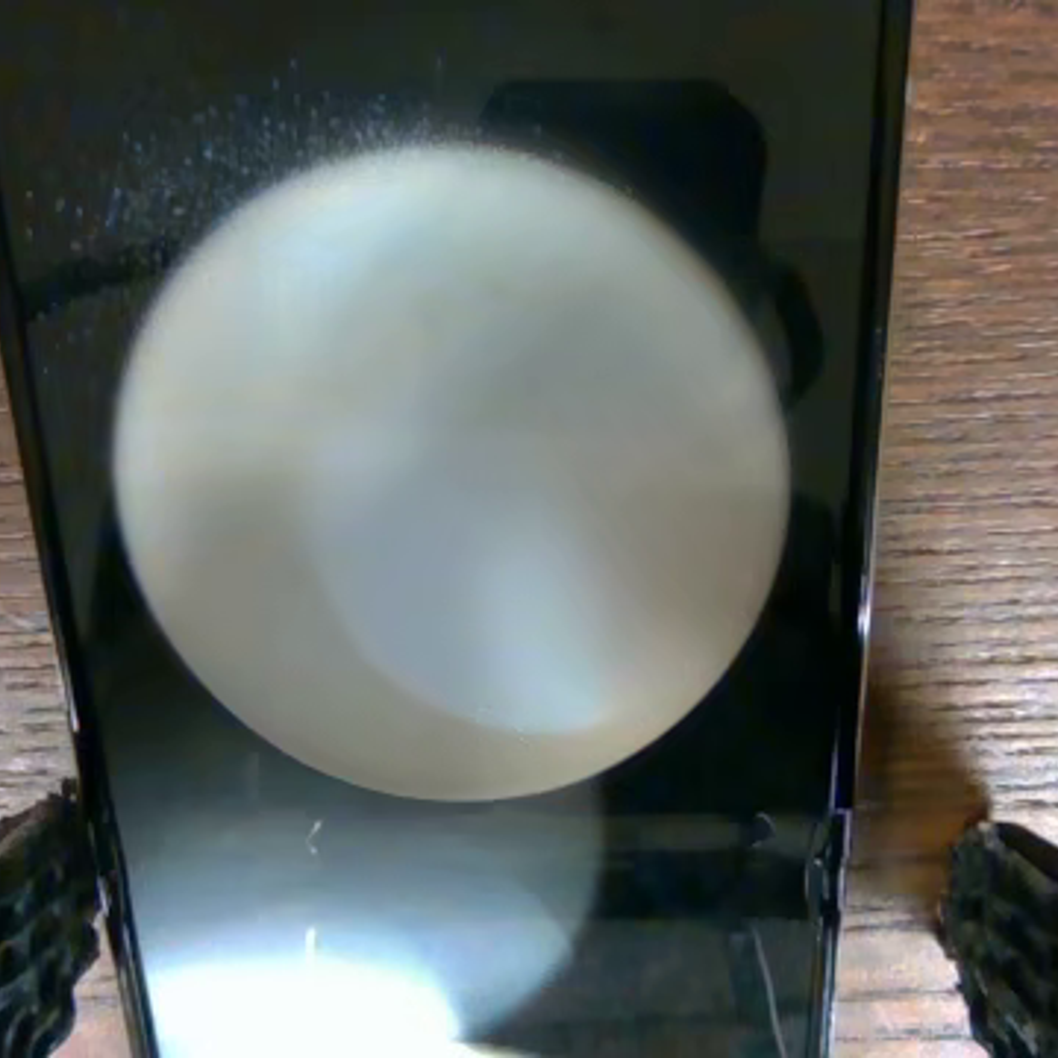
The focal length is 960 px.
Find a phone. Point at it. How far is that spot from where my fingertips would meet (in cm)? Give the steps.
Where the fingertips would meet: at (531, 869), depth ~ 9.5 cm
Phone: at (603, 912), depth ~ 9.7 cm
Forward = object depth - fingertip depth = 9.7 - 9.5 = 0.2 cm
Right of the fingertips ~ 0.7 cm
Down from the fingertips ~ 0.5 cm
Distance = sqrt(forward**2 + right**2 + down**2) = sqrt(0.2**2 + 0.7**2 + 0.5**2) = 0.9 cm
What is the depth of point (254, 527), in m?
0.085
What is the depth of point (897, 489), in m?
0.088
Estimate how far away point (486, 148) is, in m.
0.077
